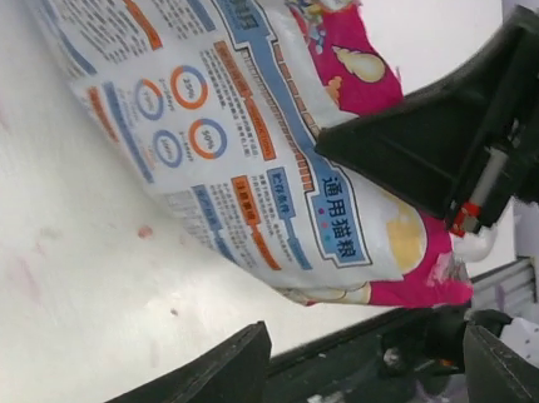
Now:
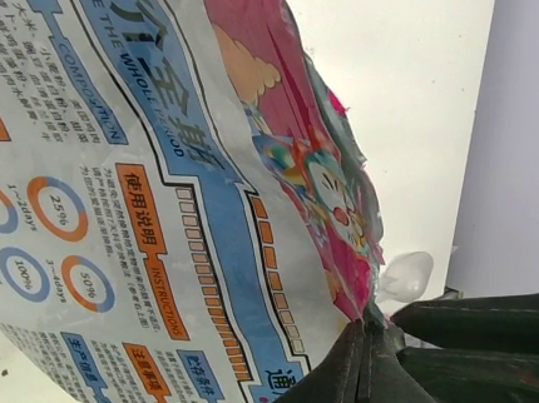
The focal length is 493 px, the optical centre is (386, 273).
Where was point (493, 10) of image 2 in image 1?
[503, 0]
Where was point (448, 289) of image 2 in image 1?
[520, 257]
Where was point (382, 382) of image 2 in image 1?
on the gripper
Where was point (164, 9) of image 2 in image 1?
out of view
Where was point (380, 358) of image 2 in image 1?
on the gripper
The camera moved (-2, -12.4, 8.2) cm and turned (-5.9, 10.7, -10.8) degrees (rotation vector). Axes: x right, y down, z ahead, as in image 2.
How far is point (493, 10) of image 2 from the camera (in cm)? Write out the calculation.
In image 1: (503, 0)
Lens distortion: small
Corrected for the turn = (503, 0) rotated by (5.9, -10.7, 10.8) degrees = (468, -39)
Disparity in y = -39 - 10 = -49 px
Pixels from centre = -39 - 273 = -312 px
Depth = (focal length * move down - pixels from centre * move ahead) / disparity = (493 * (-12.4) - (-312) * 8.2) / (-49) = (-6113.2 - (-2558.4)) / (-49) = -3554.8 / (-49) = 72.5 cm
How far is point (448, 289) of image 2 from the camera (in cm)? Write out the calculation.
In image 1: (520, 257)
Lens distortion: small
Corrected for the turn = (520, 257) rotated by (5.9, -10.7, 10.8) degrees = (431, 224)
Disparity in y = 224 - 289 = -65 px
Pixels from centre = 224 - 273 = -49 px
Depth = (focal length * move down - pixels from centre * move ahead) / disparity = (493 * (-12.4) - (-49) * 8.2) / (-65) = (-6113.2 - (-401.8)) / (-65) = -5711.4 / (-65) = 87.9 cm
